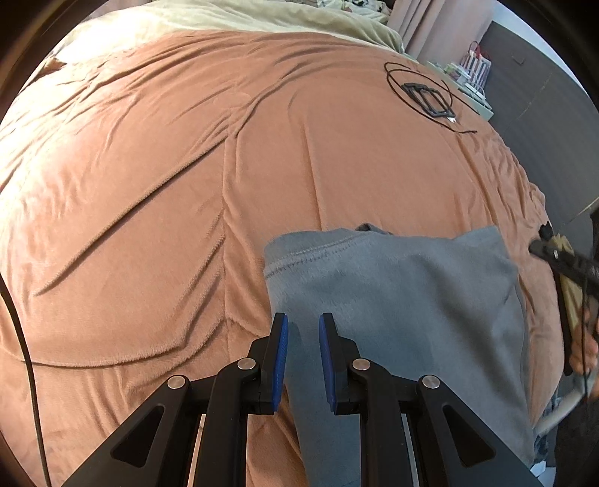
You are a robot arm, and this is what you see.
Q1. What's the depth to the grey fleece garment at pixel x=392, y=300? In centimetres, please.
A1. 12.6 centimetres

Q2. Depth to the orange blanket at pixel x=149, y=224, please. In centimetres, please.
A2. 17.0 centimetres

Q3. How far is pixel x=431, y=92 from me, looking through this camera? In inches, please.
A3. 15.3 inches

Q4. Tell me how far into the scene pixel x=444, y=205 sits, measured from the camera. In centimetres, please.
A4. 24.5 centimetres

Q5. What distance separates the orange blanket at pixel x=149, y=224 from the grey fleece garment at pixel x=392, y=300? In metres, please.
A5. 0.199 metres

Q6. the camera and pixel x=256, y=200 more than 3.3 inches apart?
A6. yes

